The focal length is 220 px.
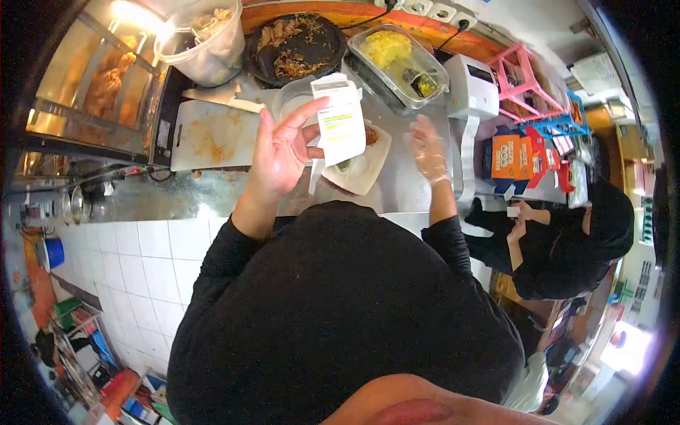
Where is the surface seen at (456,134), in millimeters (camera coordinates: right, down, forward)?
(460, -322, 707)

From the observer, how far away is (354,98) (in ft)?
0.814

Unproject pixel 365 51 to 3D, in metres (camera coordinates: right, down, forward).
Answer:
(0.086, -0.506, 0.517)

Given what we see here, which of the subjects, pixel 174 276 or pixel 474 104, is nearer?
pixel 474 104

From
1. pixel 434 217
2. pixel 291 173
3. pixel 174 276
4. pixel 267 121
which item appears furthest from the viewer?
pixel 174 276

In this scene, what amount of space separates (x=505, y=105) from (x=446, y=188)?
73.7cm

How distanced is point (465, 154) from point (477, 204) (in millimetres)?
1051

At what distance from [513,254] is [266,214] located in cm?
85.8

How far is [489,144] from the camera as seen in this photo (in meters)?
0.695

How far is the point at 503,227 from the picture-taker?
121.3 centimetres

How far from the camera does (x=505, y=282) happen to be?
1.353 m

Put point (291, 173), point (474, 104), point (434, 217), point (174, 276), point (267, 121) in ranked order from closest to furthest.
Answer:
point (267, 121)
point (291, 173)
point (434, 217)
point (474, 104)
point (174, 276)

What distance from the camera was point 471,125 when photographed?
0.638 meters

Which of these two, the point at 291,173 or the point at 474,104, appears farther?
the point at 474,104

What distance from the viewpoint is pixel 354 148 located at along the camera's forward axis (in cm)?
27.1

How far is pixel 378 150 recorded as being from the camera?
0.540 m

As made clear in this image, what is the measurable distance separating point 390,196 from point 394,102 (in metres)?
0.341

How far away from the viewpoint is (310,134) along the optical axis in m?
0.289

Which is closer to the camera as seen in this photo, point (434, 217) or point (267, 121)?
point (267, 121)

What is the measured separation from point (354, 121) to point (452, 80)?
617mm

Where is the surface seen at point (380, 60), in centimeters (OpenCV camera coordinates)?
(12.5, -45.7, 50.3)

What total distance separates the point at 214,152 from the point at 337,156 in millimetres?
451

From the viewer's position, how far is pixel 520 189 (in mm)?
636
